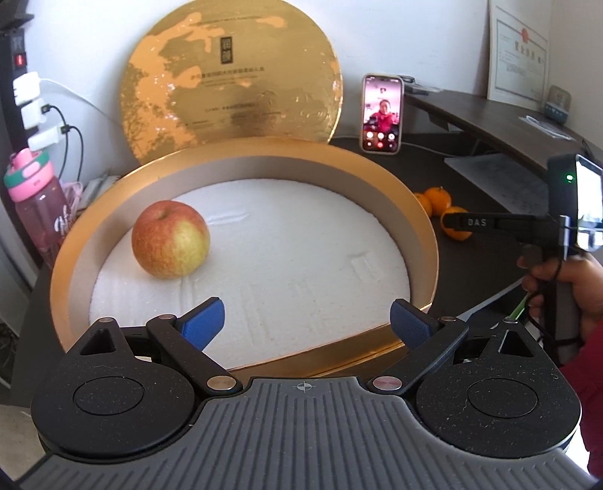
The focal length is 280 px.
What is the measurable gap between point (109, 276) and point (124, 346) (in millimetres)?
260

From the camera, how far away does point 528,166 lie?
284 millimetres

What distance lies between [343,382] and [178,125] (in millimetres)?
429

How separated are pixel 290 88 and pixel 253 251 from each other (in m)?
0.267

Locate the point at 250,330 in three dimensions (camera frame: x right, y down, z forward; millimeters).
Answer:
(-49, 81, 229)

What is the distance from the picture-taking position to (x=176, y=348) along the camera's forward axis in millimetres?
72

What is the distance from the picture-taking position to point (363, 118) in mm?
512

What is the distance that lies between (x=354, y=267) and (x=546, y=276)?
195 millimetres

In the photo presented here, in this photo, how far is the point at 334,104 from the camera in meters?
0.421

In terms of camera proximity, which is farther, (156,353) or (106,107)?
(106,107)

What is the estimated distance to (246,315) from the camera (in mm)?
240

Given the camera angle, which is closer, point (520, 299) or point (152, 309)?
point (152, 309)

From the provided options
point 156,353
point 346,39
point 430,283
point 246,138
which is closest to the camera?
point 156,353

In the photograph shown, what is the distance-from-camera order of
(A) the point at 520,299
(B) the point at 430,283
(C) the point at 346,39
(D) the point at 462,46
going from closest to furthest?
(B) the point at 430,283 → (A) the point at 520,299 → (C) the point at 346,39 → (D) the point at 462,46

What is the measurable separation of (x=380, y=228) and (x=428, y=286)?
136mm

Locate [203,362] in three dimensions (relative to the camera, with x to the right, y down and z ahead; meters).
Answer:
(-0.029, 0.035, 0.068)

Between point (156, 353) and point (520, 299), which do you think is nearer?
point (156, 353)

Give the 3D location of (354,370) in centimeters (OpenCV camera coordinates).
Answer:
(3.1, 8.8, 16.8)

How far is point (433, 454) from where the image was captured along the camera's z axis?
0.117 ft

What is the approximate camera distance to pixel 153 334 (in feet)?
0.256

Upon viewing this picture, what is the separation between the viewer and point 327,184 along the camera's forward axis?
0.389 metres

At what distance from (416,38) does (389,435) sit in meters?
0.720

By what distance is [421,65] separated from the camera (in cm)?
55.1
